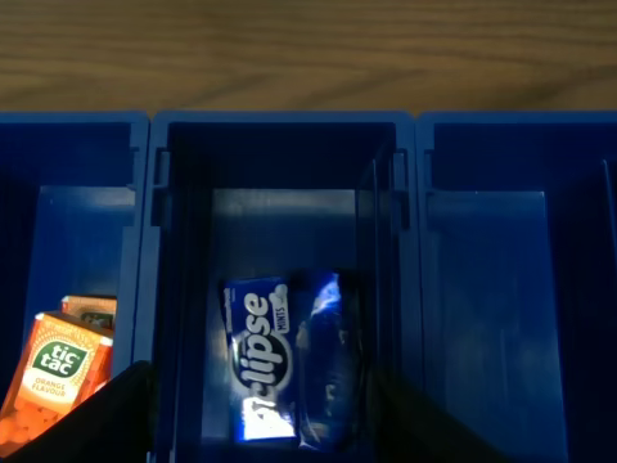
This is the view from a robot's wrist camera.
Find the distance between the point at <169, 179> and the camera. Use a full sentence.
Looking through the camera, the point at <169, 179> is about 0.154 m away.
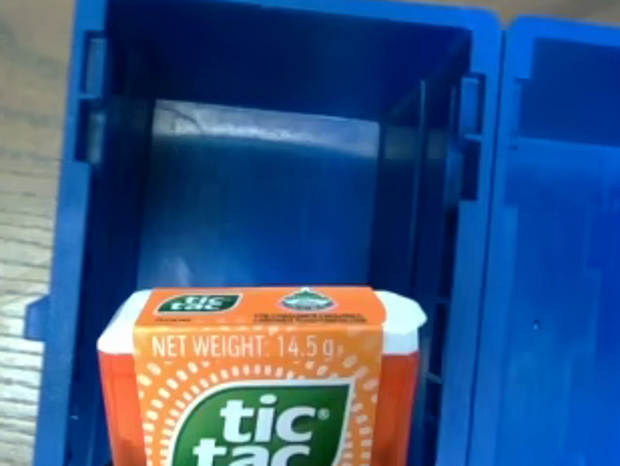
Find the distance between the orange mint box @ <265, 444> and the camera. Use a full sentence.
Looking through the camera, the orange mint box @ <265, 444> is about 0.076 m away.
